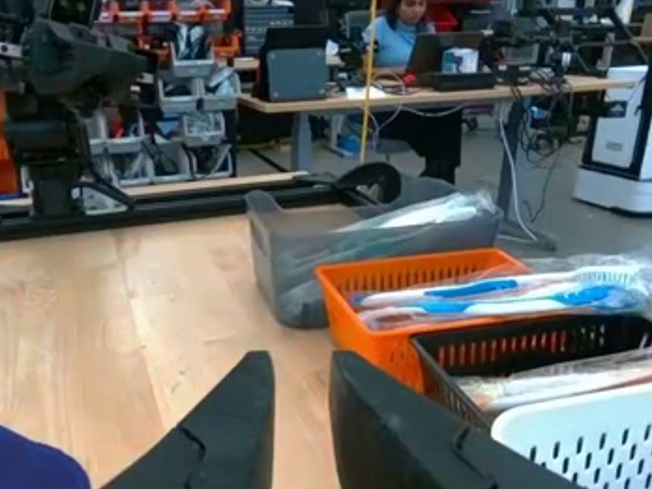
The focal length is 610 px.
z offset the point at x=508, y=231 from the point at x=469, y=229 = 2.71 m
the person at x=405, y=15 z-depth = 3.30 m
the point at x=163, y=231 z-depth = 0.71 m
farther of the point at x=418, y=47 and the point at x=536, y=188 = the point at x=536, y=188
Euclidean distance the person at x=405, y=15 to the point at x=536, y=188 = 1.16 m
further back: the point at x=128, y=212 or the point at x=227, y=74 = the point at x=227, y=74
